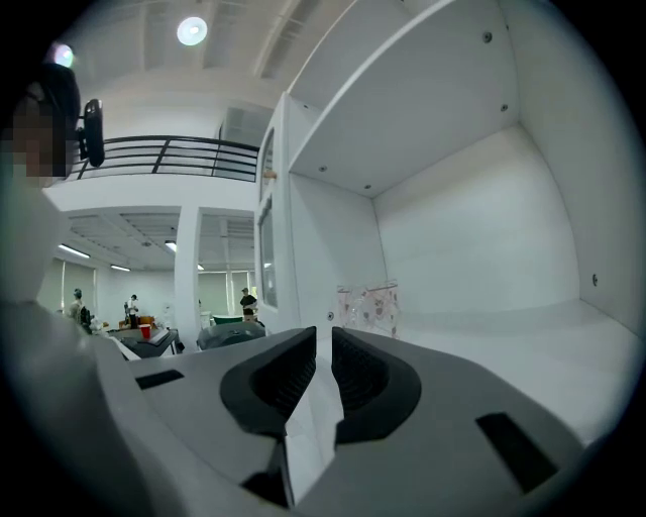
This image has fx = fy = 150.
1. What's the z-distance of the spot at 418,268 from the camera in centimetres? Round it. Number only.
29
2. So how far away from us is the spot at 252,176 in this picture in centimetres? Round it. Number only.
212
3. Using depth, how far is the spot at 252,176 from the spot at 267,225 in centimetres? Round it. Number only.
233
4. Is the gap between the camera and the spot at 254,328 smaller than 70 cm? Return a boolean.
False
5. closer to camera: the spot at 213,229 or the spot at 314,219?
spot at 314,219
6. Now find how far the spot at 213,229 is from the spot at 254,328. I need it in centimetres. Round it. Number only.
188
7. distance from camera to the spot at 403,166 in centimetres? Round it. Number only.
26
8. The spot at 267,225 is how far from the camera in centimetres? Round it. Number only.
38
